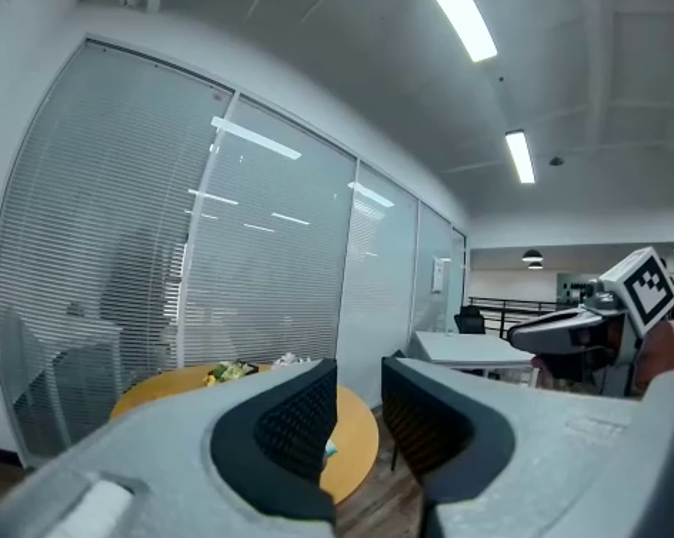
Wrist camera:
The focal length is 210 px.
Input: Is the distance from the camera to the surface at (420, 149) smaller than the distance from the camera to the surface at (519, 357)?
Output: no
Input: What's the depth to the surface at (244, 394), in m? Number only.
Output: 0.08
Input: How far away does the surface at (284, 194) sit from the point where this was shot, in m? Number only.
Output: 1.41
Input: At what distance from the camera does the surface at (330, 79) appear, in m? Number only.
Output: 1.60
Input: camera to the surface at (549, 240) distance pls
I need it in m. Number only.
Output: 2.81
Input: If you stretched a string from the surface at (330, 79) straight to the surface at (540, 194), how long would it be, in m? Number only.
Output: 4.31
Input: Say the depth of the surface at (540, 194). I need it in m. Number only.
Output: 2.98
